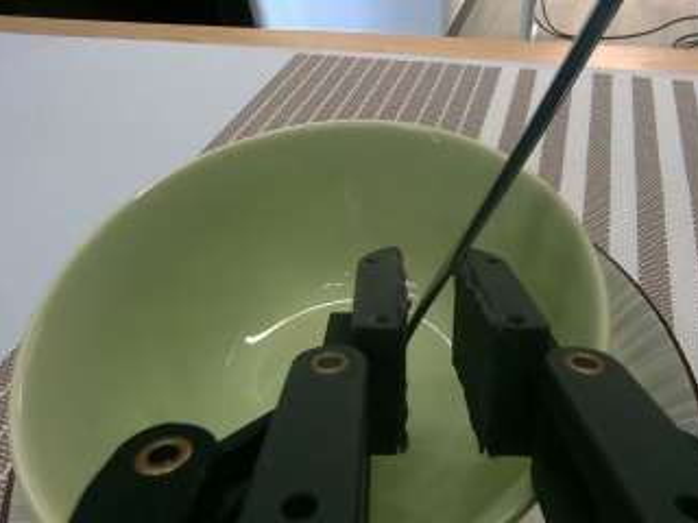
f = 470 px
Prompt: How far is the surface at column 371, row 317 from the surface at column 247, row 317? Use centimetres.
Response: ~9.0 centimetres

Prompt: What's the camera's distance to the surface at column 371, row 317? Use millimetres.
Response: ~78 millimetres

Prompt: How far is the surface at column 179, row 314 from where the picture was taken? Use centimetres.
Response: ~14.1 centimetres

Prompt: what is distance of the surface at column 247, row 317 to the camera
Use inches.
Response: ~6.3 inches

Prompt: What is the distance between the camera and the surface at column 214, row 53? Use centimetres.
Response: ~37.5 centimetres

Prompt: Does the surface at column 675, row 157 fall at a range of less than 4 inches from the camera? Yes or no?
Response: no

